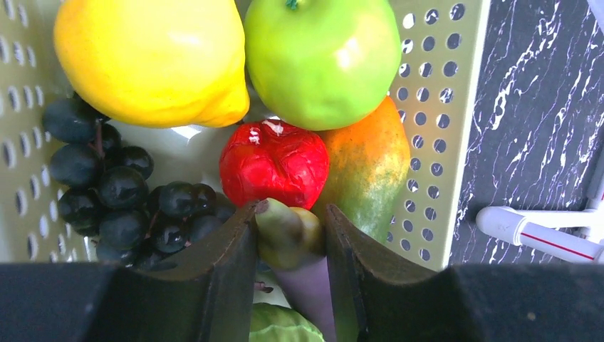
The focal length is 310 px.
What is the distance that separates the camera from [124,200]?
13.0 centimetres

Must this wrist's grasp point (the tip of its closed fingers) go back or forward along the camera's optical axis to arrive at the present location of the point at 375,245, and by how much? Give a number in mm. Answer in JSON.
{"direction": "back", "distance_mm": 57}

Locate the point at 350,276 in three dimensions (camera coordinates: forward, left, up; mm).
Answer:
(76, -13, -26)

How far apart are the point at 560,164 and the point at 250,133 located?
0.52 metres

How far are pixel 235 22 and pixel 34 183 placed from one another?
9.4 cm

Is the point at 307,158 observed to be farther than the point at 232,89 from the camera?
Yes

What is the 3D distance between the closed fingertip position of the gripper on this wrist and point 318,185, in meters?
0.02

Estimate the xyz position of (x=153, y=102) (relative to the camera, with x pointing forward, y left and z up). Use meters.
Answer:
(0.108, 0.050, 0.025)

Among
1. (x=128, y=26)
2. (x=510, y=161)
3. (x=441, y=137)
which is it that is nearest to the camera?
(x=128, y=26)

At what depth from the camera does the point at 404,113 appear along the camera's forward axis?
0.21 meters

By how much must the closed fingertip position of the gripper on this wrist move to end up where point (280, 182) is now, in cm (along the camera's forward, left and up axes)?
(0.0, 0.5, 1.4)

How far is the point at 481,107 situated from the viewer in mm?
321

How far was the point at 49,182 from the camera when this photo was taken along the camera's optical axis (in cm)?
12.0

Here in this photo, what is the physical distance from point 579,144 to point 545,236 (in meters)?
0.28

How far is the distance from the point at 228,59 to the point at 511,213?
0.35 metres

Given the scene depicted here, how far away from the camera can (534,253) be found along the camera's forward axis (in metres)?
0.49

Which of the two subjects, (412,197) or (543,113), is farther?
(543,113)

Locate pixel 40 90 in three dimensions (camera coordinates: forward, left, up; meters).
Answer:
(0.121, 0.102, 0.034)

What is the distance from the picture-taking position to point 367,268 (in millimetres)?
71

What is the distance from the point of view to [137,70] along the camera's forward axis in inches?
3.95

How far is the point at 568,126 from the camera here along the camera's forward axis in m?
0.44

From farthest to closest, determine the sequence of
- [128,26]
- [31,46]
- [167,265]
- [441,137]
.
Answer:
[441,137]
[31,46]
[128,26]
[167,265]

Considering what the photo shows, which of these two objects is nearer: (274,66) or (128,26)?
(128,26)

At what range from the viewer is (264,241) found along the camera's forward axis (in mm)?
129

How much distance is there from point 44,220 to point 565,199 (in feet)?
2.16

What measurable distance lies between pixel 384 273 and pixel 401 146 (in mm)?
128

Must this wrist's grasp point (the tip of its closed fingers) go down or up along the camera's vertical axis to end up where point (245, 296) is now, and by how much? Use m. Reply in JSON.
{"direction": "down", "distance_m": 0.022}
